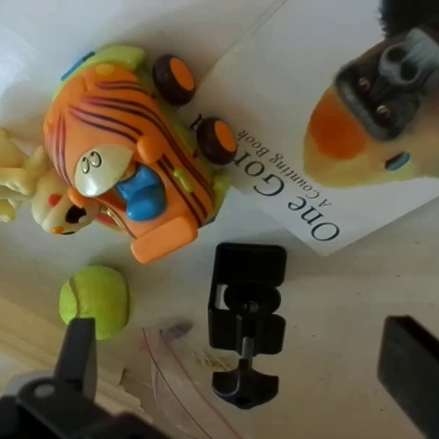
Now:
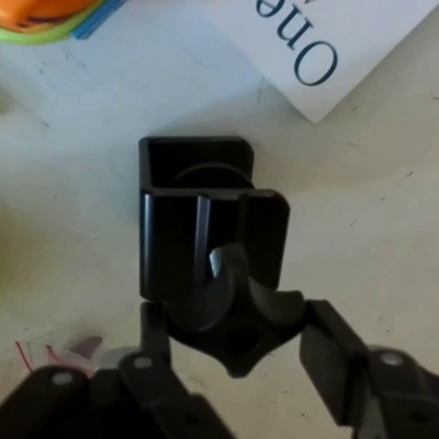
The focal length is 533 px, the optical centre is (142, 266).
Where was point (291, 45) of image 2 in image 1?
[309, 222]
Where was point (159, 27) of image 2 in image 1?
[233, 200]
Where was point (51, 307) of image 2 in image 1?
[164, 308]
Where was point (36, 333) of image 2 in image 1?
[157, 318]
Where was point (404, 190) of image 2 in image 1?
[391, 283]
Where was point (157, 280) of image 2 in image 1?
[212, 340]
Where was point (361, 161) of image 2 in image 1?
[361, 267]
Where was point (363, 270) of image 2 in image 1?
[362, 317]
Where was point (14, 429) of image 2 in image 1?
on the gripper
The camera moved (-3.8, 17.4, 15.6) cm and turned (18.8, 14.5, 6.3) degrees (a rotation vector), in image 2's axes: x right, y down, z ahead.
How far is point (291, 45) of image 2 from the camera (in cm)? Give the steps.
Match in image 1: (309, 222)
Lens distortion: small
With the camera's turn undone = (309, 222) rotated by (-18.8, -14.5, -6.3) degrees = (174, 388)
Parallax in y = 388 - 45 = 343 px
Pixels from centre = 388 - 266 = 122 px
Depth = (focal length * move down - pixels from centre * move ahead) / parallax = (533 * 17.4 - 122 * 15.6) / 343 = (9274.2 - 1903.2) / 343 = 7371 / 343 = 21.5 cm
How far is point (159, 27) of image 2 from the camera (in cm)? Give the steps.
Match in image 1: (233, 200)
Lens distortion: small
With the camera's turn undone = (233, 200) rotated by (-18.8, -14.5, -6.3) degrees = (98, 375)
Parallax in y = 375 - 27 = 348 px
Pixels from centre = 375 - 266 = 109 px
Depth = (focal length * move down - pixels from centre * move ahead) / parallax = (533 * 17.4 - 109 * 15.6) / 348 = (9274.2 - 1700.4) / 348 = 7573.8 / 348 = 21.8 cm
